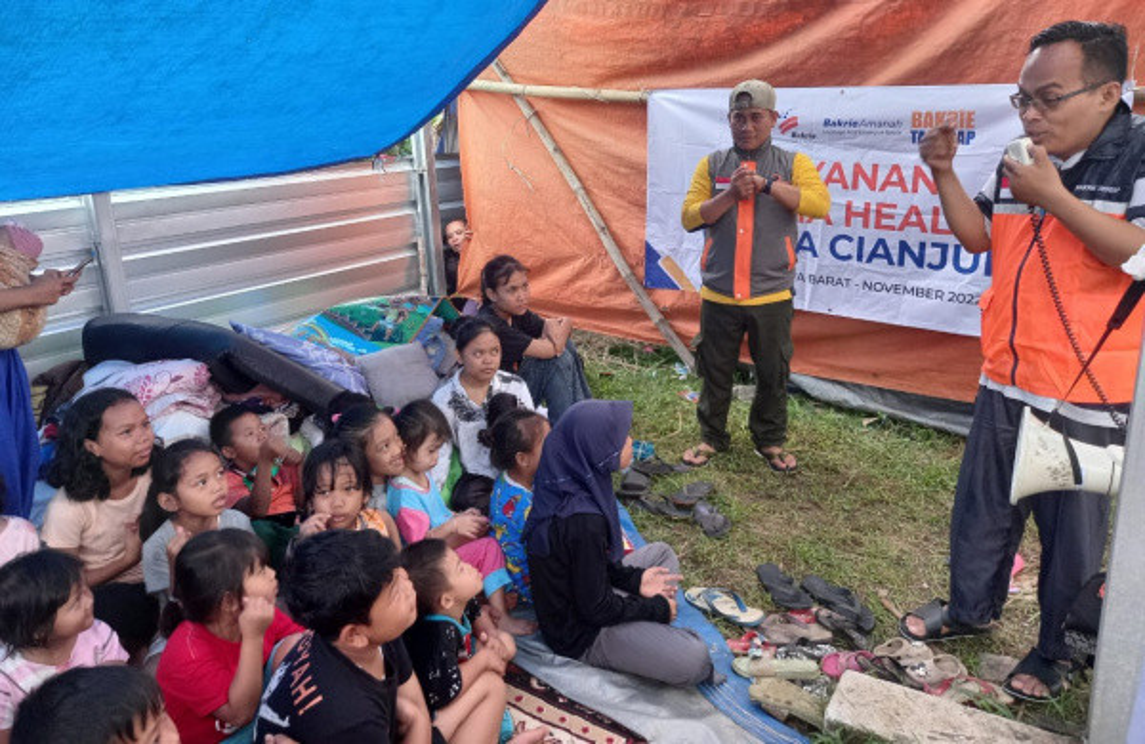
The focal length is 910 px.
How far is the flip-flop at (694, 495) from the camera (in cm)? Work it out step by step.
Opposite edges: (673, 505), (713, 483)
Actual size ≈ 22.2 cm
Size in pixels = √((713 − 673)² + (505 − 483)²) = 46 px
Distance from the camera = focal length × actual size ÷ size in pixels = 910 × 22.2 ÷ 46 = 439.2 cm
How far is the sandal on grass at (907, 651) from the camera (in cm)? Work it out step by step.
Opposite edges: (875, 646), (932, 659)
Actual size ≈ 19.8 cm
Size in pixels = √((932 − 875)² + (659 − 646)²) = 58 px
Distance from the camera = focal length × actual size ÷ size in pixels = 910 × 19.8 ÷ 58 = 310.7 cm
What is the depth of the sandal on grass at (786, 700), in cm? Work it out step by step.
Opposite edges: (749, 686), (824, 723)
Actual size ≈ 26.8 cm
Size in pixels = √((824 − 749)² + (723 − 686)²) = 84 px
Distance from the camera = focal length × actual size ÷ size in pixels = 910 × 26.8 ÷ 84 = 290.3 cm
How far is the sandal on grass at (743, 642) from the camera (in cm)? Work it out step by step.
Opposite edges: (726, 643), (764, 643)
Actual size ≈ 13.7 cm
Size in pixels = 764 − 726 = 38 px
Distance from the camera = focal length × actual size ÷ size in pixels = 910 × 13.7 ÷ 38 = 328.1 cm
